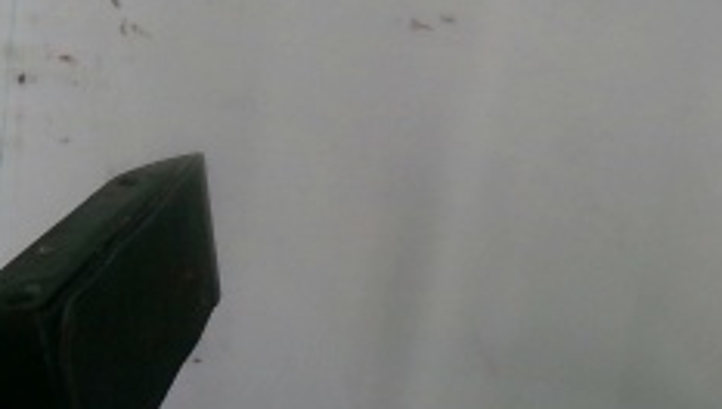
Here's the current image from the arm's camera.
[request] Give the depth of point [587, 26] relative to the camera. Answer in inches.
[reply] 8.8 in or so.
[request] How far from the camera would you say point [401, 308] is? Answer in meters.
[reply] 0.247 m.
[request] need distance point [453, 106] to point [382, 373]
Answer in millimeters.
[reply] The distance is about 100 mm.
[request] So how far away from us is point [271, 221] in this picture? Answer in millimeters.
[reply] Somewhere near 243 mm.
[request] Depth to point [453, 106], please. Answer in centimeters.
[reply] Close to 23.1 cm.
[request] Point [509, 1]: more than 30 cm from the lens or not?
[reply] nope
